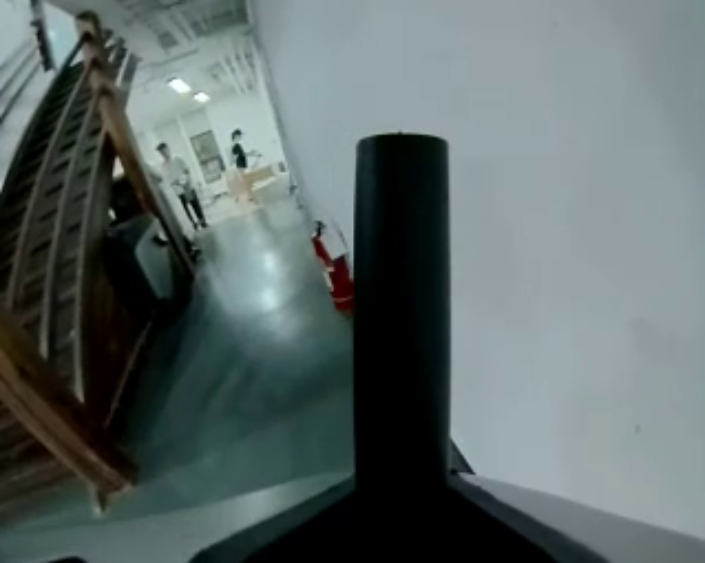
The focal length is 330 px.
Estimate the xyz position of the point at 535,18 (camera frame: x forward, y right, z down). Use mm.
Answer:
(168, 113, -178)

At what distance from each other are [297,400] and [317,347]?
0.931 ft

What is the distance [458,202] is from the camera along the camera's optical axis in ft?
1.22

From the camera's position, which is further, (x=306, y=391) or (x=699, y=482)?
(x=306, y=391)

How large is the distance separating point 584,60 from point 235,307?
1.98 meters

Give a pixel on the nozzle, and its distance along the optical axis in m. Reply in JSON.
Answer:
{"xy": [401, 369], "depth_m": 0.077}

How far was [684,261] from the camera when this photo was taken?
128 mm

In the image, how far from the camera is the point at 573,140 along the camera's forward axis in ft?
0.60

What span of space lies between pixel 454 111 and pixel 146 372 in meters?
1.92

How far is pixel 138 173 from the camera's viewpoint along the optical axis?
2170 millimetres

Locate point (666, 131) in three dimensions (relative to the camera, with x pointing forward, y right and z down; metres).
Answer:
(0.117, 0.154, -0.081)

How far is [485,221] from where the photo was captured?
33.4 cm

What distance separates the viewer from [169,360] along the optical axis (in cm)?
168.2

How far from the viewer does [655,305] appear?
0.15m

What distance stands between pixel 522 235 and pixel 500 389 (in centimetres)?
26.0

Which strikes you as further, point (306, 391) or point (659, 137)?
point (306, 391)

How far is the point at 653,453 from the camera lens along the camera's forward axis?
17.5cm

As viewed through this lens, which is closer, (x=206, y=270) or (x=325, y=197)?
(x=325, y=197)
